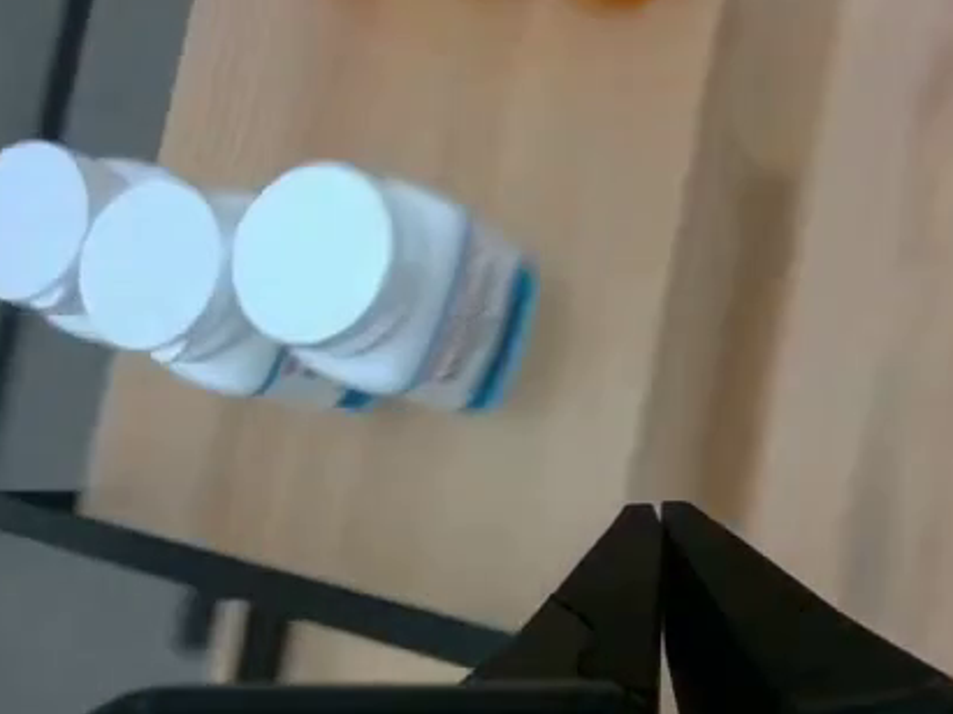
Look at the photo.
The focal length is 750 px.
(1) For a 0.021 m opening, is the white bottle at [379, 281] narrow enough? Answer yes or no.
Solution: No
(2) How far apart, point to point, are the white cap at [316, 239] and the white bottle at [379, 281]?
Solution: 0.017 m
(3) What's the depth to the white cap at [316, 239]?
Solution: 0.154 m
